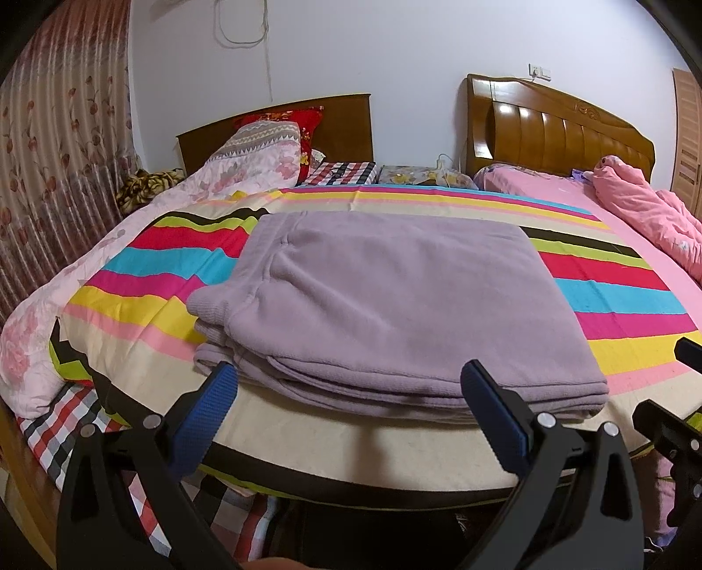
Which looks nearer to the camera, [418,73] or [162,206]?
[162,206]

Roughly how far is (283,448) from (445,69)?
1.88 metres

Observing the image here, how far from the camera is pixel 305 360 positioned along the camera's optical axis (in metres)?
0.15

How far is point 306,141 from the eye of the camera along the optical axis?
4.422 feet

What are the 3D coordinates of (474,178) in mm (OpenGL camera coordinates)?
(719, 643, -1373)

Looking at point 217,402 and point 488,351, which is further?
point 488,351

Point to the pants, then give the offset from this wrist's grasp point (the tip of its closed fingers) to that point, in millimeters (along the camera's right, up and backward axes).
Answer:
(386, 307), offset (26, 22, -57)

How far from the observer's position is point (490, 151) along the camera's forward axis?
4.384 feet

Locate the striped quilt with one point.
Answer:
(614,281)

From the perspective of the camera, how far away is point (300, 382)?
16.7 cm

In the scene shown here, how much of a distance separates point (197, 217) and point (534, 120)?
5.944 feet

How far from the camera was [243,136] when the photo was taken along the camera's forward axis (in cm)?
127.8

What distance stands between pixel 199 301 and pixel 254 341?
6.8 cm

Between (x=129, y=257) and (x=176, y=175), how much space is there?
5.935 ft

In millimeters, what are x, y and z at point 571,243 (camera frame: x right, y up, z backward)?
(371, 76, -342)

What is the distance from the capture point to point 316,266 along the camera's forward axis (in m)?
0.22

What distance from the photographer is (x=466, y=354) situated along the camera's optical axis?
0.513 feet

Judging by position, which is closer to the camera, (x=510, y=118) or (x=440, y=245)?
(x=440, y=245)

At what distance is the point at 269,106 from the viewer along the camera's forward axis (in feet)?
4.79
